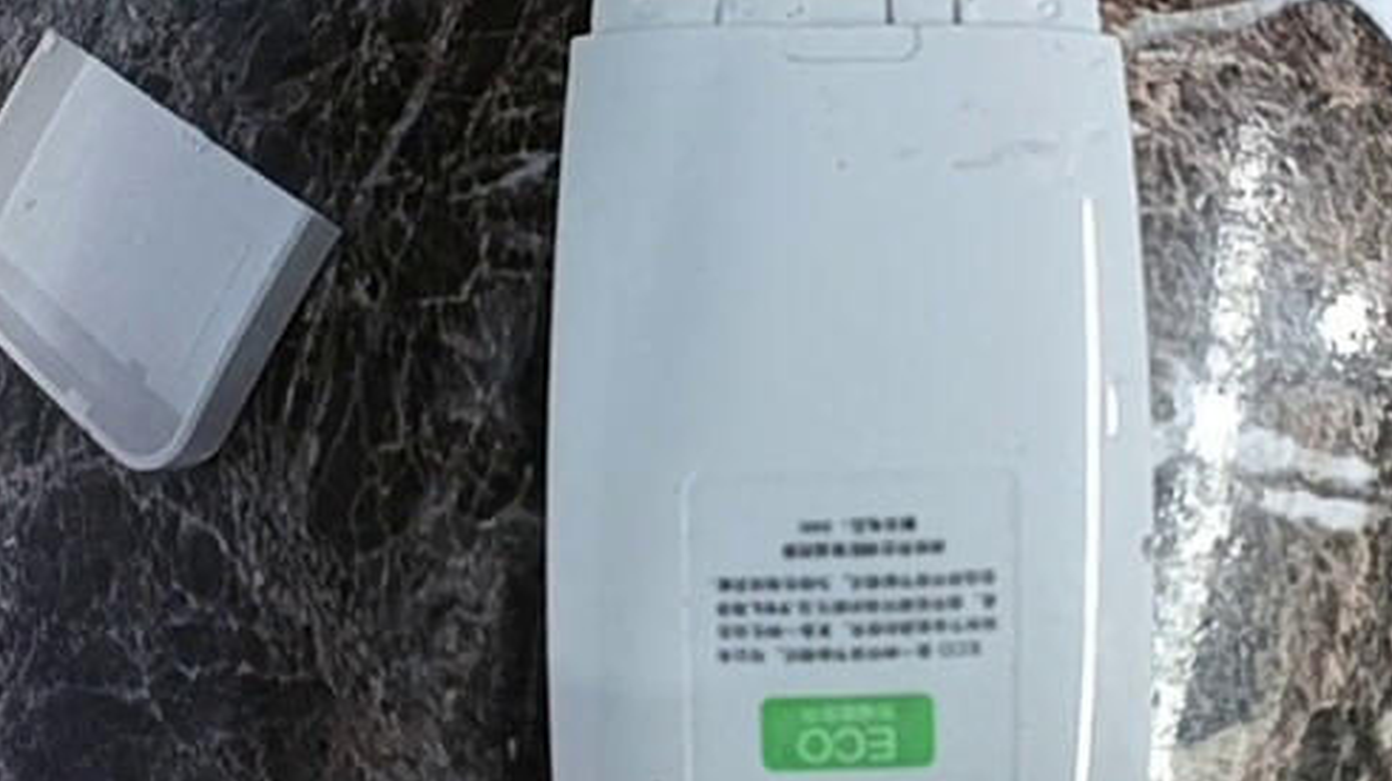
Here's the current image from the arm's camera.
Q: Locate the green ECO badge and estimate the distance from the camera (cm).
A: column 847, row 734, 7.9 cm
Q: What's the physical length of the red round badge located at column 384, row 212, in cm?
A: no red round badge in view
